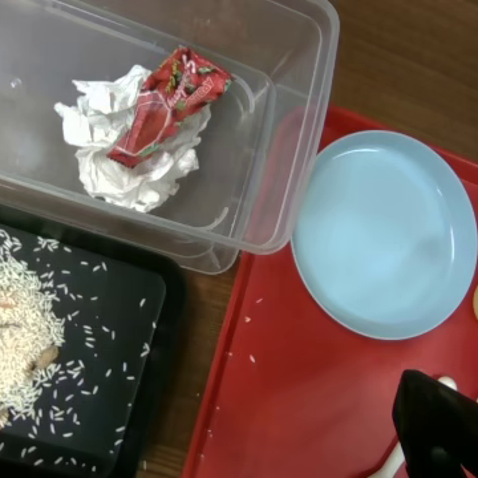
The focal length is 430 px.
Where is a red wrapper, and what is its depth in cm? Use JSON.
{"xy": [186, 84], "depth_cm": 35.2}
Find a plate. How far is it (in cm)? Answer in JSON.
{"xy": [384, 240], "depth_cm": 39.4}
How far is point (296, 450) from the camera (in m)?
0.355
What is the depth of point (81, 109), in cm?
33.2
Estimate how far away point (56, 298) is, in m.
0.333
